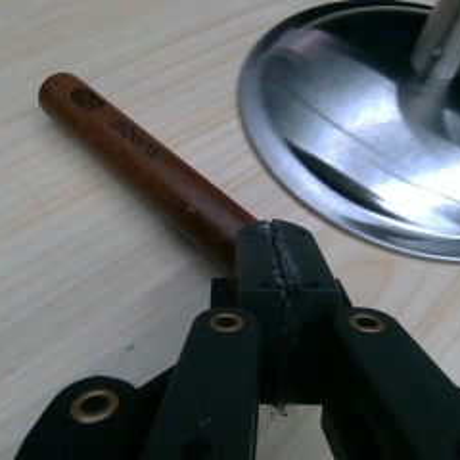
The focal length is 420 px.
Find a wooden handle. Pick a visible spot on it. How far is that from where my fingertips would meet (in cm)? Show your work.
Where the fingertips would meet: pixel (269, 257), depth ≈ 11.4 cm
Wooden handle: pixel (144, 160), depth ≈ 12.4 cm
Forward = object depth − fingertip depth = 12.4 − 11.4 = 1.0 cm
Right of the fingertips ≈ -3.6 cm
Down from the fingertips ≈ -2.8 cm
Total distance = √(forward² + right² + down²) = √(1.0² + (-3.6)² + (-2.8)²) = 4.7 cm
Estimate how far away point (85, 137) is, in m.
0.141
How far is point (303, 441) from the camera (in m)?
0.107
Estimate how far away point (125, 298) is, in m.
0.125
